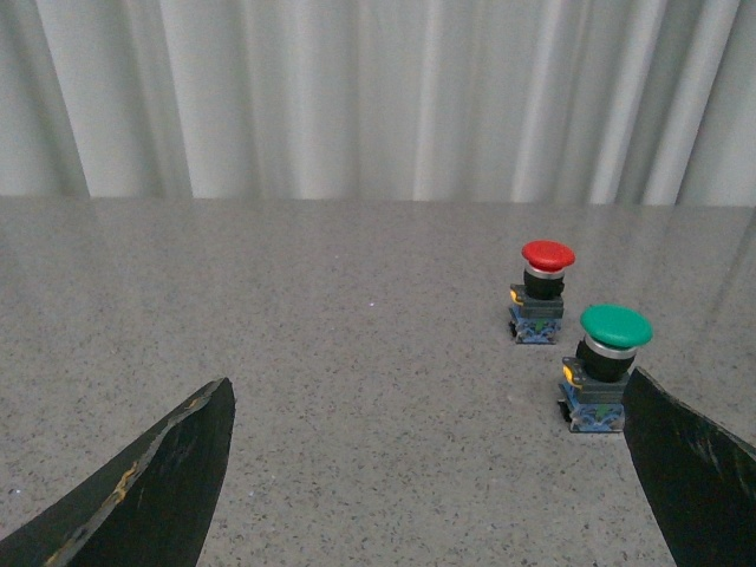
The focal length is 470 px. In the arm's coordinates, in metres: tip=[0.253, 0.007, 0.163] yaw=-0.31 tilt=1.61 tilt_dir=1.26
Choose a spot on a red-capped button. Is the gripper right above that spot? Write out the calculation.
Red-capped button: pixel (547, 254)
Going straight down, the gripper lands: below the picture
Gap right in the picture ≈ 0.117 m
Gap up in the picture ≈ 0.235 m
Picture right, in the arm's axes = (cos(yaw), sin(yaw)) = (cos(-0.31), sin(-0.31)) = (0.952, -0.305)
Picture up, in the arm's axes = (-sin(yaw), cos(yaw)) = (0.305, 0.952)
Move = gap right * picture right + gap up * picture up = 0.117 * (0.952, -0.305) + 0.235 * (0.305, 0.952) = (0.183, 0.188) m
New position = tip + move = (0.253, 0.007) + (0.183, 0.188) = (0.436, 0.195) m
Length of the move = sqrt(0.183^2 + 0.188^2) = 0.262 m
Lined up (within 0.02 m)? 0.262 >= 0.02, so no
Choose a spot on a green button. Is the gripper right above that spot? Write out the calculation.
Green button: pixel (616, 325)
Going straight down, the gripper lands: below the picture
Gap right in the picture ≈ 0.127 m
Gap up in the picture ≈ 0.142 m
Picture right, in the arm's axes = (cos(yaw), sin(yaw)) = (cos(-0.31), sin(-0.31)) = (0.952, -0.305)
Picture up, in the arm's axes = (-sin(yaw), cos(yaw)) = (0.305, 0.952)
Move = gap right * picture right + gap up * picture up = 0.127 * (0.952, -0.305) + 0.142 * (0.305, 0.952) = (0.164, 0.096) m
New position = tip + move = (0.253, 0.007) + (0.164, 0.096) = (0.417, 0.103) m
Length of the move = sqrt(0.164^2 + 0.096^2) = 0.190 m
Lined up (within 0.02 m)? 0.190 >= 0.02, so no
